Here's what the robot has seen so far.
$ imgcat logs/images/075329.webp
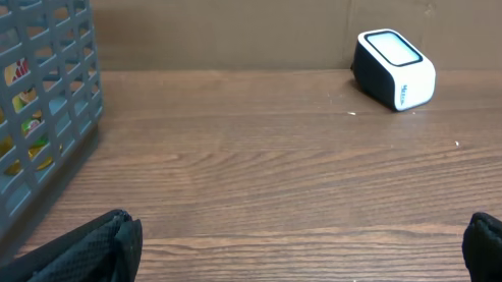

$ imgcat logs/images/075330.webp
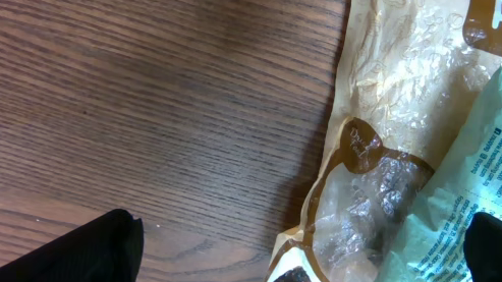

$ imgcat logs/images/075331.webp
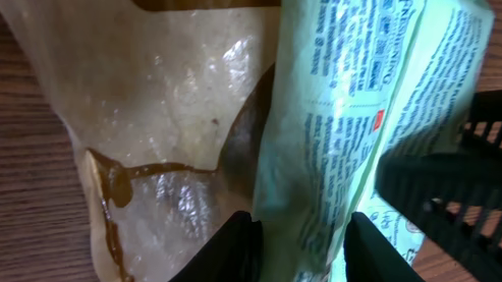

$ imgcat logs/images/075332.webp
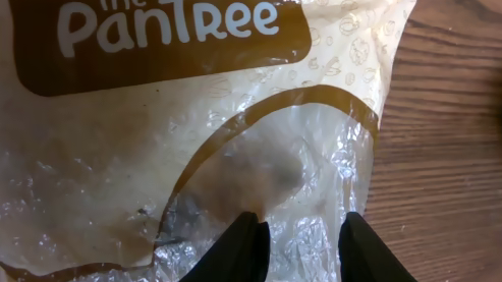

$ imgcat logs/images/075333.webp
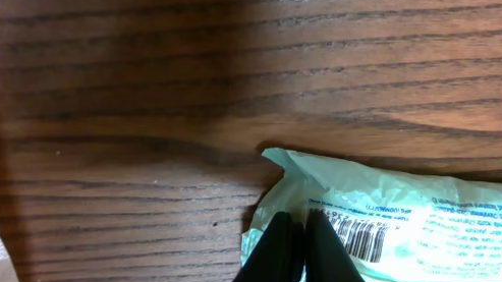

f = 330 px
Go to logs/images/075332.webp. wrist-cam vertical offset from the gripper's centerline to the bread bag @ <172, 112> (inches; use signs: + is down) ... -1
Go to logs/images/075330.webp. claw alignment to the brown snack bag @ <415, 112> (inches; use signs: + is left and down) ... (-2, -1)
